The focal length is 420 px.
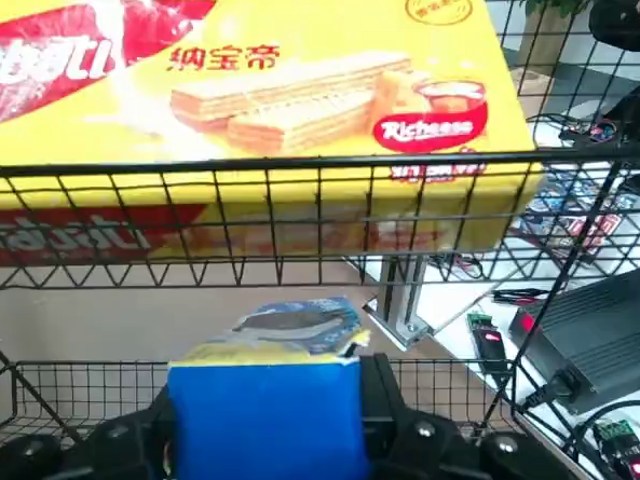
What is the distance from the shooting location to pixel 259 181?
103mm

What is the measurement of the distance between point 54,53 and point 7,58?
15mm

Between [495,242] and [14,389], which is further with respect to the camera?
[14,389]

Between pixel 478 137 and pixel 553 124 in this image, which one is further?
pixel 553 124

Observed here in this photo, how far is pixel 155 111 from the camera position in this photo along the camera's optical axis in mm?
122

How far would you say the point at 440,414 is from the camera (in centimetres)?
46.0

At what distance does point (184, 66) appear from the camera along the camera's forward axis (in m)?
0.131

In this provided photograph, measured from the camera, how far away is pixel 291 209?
0.109 m

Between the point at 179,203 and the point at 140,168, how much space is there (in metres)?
0.015

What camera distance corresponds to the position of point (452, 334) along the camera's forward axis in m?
0.546

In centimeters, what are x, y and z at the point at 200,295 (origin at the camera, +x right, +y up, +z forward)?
(-17.2, -7.9, 59.5)

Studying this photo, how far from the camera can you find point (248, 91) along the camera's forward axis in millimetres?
125

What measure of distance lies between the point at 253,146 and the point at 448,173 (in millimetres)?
53

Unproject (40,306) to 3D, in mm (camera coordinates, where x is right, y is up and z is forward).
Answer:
(-398, -95, 582)

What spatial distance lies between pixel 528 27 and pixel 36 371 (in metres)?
3.512

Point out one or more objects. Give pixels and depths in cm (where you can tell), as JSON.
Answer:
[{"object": "Oreo cookies", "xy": [270, 439]}, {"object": "yellow wafer box", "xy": [234, 87], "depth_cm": 12.6}]

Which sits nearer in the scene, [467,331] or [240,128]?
[240,128]

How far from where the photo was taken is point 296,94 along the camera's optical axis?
0.407 ft
